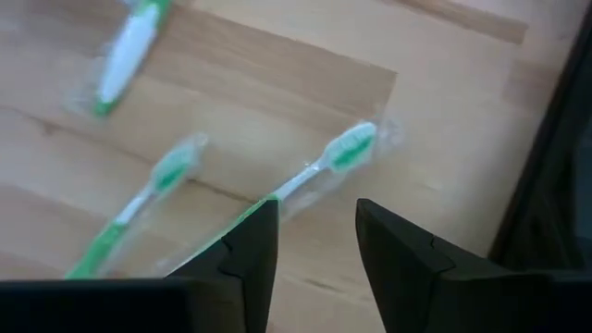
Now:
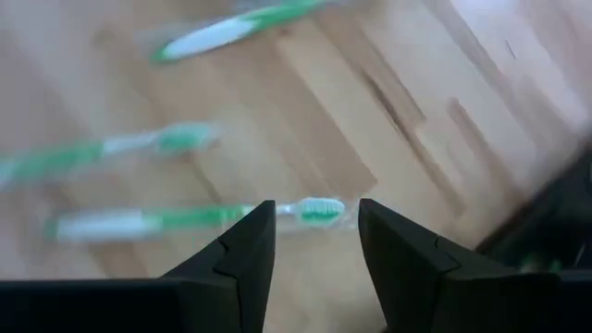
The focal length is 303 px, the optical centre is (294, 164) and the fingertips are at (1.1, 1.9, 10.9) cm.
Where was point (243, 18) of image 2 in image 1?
[140, 8]
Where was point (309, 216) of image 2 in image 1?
[344, 159]
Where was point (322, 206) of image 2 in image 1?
[350, 141]
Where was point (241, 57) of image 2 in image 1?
[174, 52]
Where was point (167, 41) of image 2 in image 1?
[94, 88]
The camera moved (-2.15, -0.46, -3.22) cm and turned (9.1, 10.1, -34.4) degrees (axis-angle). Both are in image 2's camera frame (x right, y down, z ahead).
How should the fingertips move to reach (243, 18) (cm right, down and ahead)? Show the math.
Same point in image 1: (140, 8)
Lens distortion: small
Without the rotation = (140, 8) rotated by (-9.1, -10.1, 34.4) degrees = (192, -19)
Shift in x = 192 − 243 = -51 px
Pixels from centre = 192 − 294 = -102 px
Depth = (focal length × move right − pixels from centre × move ahead) / shift = (303 × (-2.15) − (-102) × (-3.22)) / (-51) = (-651.45 − 328.44) / (-51) = -979.89 / (-51) = 19.2 cm
Right of the camera ≈ -3.2 cm
Down from the camera ≈ -9.4 cm
From the fingertips = (right, down, depth) − fingertips = (-3.2, -9.4, 19.2) − (1.1, 1.9, 10.9) = (-4.3, -11.3, 8.3) cm
Is that point where the fingertips would close? no
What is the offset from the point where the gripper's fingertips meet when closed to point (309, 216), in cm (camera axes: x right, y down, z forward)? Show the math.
Same point in image 1: (344, 159)
Lens distortion: small
Without the rotation = (344, 159) rotated by (-9.1, -10.1, 34.4) degrees = (273, 218)
Shift in x = 273 − 309 = -36 px
Pixels from centre = 273 − 294 = -21 px
Depth = (focal length × move right − pixels from centre × move ahead) / shift = (303 × (-2.15) − (-21) × (-3.22)) / (-36) = (-651.45 − 67.62) / (-36) = -719.07 / (-36) = 20.0 cm
Right of the camera = (x − centre x) × depth / focal length = (309 − 294) × 20.0 / 303 = 1.0 cm
Down from the camera = (y − centre y) × depth / focal length = (216 − 164) × 20.0 / 303 = 3.4 cm
From the fingertips = (right, down, depth) − fingertips = (1.0, 3.4, 20.0) − (1.1, 1.9, 10.9) = (-0.1, 1.5, 9.1) cm
Is that point where the fingertips would close? no
